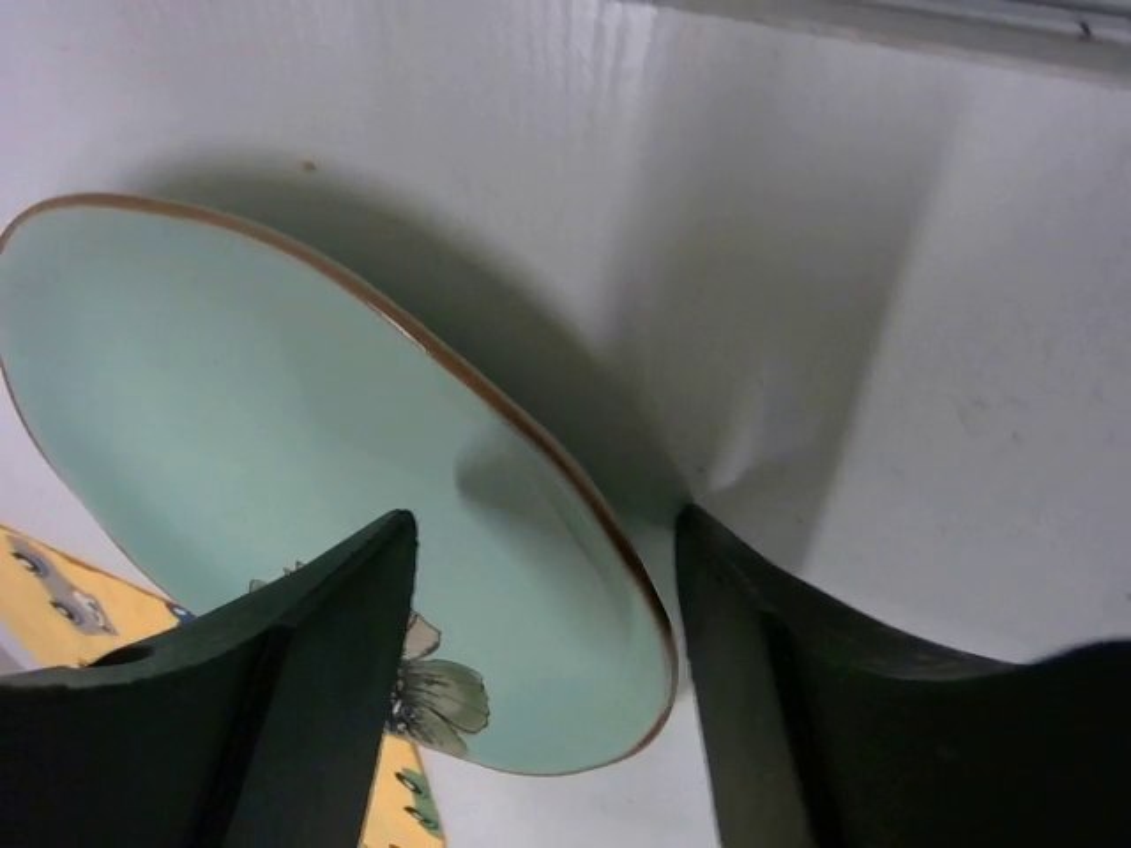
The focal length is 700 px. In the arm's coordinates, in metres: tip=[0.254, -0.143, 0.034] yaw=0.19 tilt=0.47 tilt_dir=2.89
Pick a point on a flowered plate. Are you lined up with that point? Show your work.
Flowered plate: at (234, 401)
Where the gripper would land: (546, 515)
Offset right in the image ≈ -0.088 m
Offset up in the image ≈ 0.005 m
Image right, in the arm's axes = (cos(yaw), sin(yaw)) = (cos(0.19), sin(0.19)) = (0.982, 0.189)
Image up, in the arm's axes = (-sin(yaw), cos(yaw)) = (-0.189, 0.982)
Move = offset right × image right + offset up × image up = -0.088 × (0.982, 0.189) + 0.005 × (-0.189, 0.982) = (-0.087, -0.012) m
Goal = tip + move = (0.254, -0.143) + (-0.087, -0.012) = (0.167, -0.155) m
Length of the move = √((-0.087)² + (-0.012)²) = 0.088 m
Lined up (within 0.02 m)? 0.088 ≥ 0.02, so no
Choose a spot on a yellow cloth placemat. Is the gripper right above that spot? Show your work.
Yellow cloth placemat: at (68, 610)
Where the gripper would land: (546, 515)
Offset right in the image ≈ -0.302 m
Offset up in the image ≈ -0.203 m
Image right, in the arm's axes = (cos(yaw), sin(yaw)) = (cos(0.19), sin(0.19)) = (0.982, 0.189)
Image up, in the arm's axes = (-sin(yaw), cos(yaw)) = (-0.189, 0.982)
Move = offset right × image right + offset up × image up = -0.302 × (0.982, 0.189) + (-0.203) × (-0.189, 0.982) = (-0.258, -0.256) m
Goal = tip + move = (0.254, -0.143) + (-0.258, -0.256) = (-0.004, -0.399) m
Length of the move = √((-0.258)² + (-0.256)²) = 0.363 m
Lined up (within 0.02 m)? 0.363 ≥ 0.02, so no
